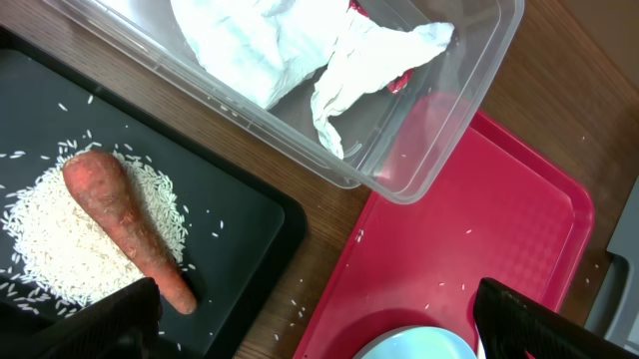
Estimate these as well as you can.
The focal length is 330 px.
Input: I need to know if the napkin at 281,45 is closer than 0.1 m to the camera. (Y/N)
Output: N
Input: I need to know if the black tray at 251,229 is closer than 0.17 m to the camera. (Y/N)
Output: N
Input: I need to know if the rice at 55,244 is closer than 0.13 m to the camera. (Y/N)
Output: N
